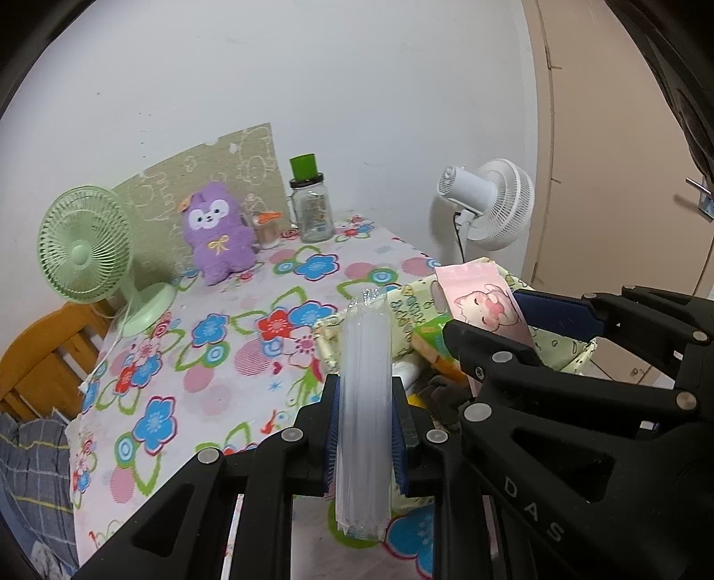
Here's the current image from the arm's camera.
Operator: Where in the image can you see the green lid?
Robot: (304, 167)
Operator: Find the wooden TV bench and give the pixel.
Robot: I can't tell, because I don't see any wooden TV bench.
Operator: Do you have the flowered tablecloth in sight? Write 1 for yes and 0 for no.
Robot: 1
